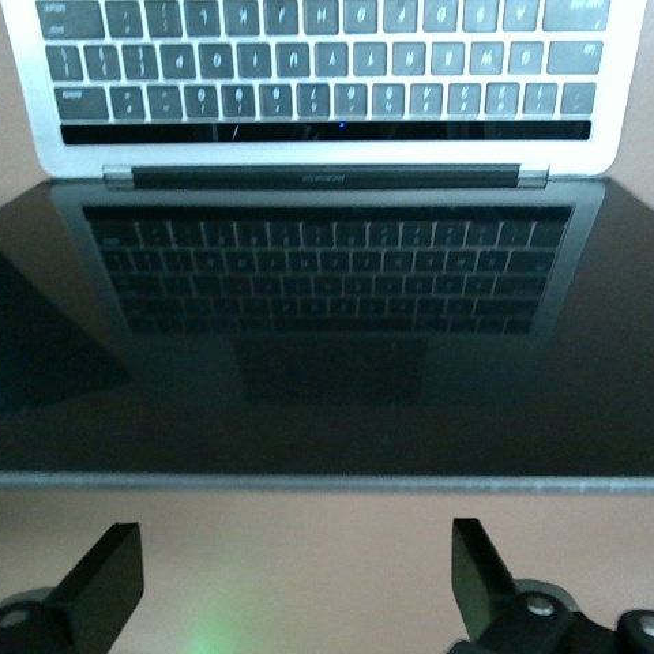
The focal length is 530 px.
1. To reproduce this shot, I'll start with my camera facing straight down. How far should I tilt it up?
23°
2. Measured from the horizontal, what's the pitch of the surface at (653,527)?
0°
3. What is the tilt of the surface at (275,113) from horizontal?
3°
